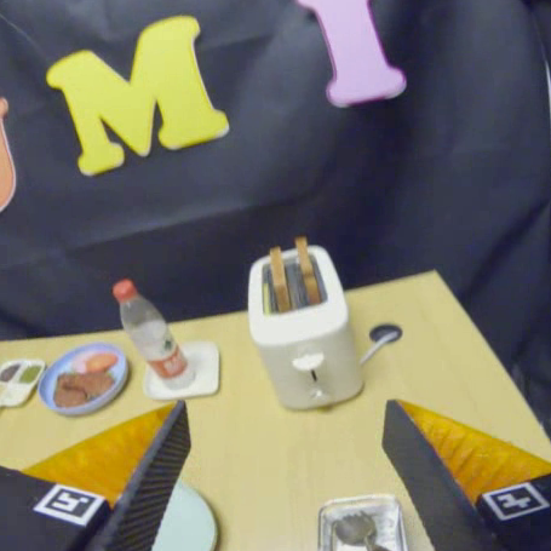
If the robot turned its wrist camera as little as possible so that the blue dish near 87,351 ended up dead centre, would it turn right or left?
Answer:
left
As a shutter curtain closes across the frame starting from the right, which is hidden last, the bottle near 147,327 or the toaster?
Answer:
the bottle
To slide the blue dish near 87,351 to the nearest side edge of the photo, which way should it move, left or right?
Answer:
left
A crop window is centered on the bottle near 147,327. To re-center it on the toaster, which way should it slide, right or left?
Answer:
right
